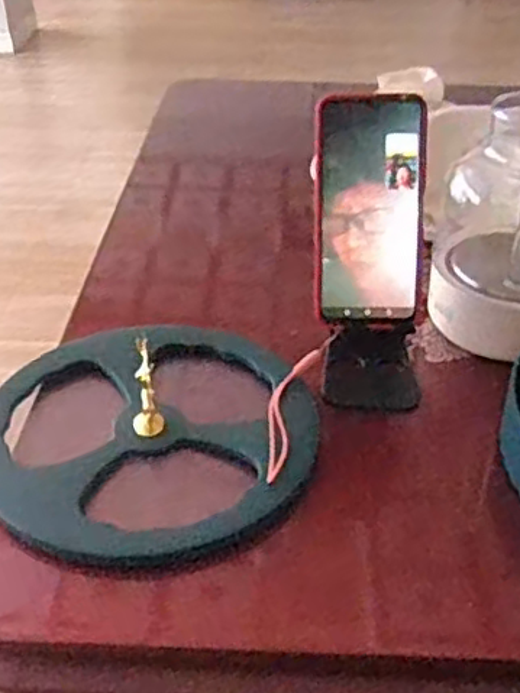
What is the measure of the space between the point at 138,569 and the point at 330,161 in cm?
30.6

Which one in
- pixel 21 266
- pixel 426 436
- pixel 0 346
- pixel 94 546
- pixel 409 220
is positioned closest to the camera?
pixel 94 546

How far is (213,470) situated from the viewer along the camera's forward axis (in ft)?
1.823

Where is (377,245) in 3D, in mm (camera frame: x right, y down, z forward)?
(84, -72, 575)

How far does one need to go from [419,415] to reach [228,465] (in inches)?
6.77

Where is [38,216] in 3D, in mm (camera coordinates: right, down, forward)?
(-674, -396, 2463)

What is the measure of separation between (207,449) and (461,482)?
0.665 ft

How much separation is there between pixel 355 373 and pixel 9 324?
1545 mm

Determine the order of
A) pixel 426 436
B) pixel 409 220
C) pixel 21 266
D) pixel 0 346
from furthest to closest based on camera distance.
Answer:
pixel 21 266
pixel 0 346
pixel 426 436
pixel 409 220

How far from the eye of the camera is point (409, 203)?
0.563 m

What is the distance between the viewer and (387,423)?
632 mm

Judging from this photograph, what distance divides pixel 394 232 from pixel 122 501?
0.868 feet

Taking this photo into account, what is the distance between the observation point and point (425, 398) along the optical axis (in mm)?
646

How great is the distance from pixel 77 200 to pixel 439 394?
78.41 inches

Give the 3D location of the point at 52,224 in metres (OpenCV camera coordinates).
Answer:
(-0.614, -0.361, 2.401)

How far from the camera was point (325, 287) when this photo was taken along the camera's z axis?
1.923 feet

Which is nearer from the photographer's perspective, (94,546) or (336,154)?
(94,546)

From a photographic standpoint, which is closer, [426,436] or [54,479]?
[54,479]

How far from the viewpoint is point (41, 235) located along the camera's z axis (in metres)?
2.378

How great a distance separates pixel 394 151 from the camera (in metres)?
0.560

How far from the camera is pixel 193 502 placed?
53.7cm

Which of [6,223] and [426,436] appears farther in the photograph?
[6,223]

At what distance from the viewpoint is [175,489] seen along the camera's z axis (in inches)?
21.46
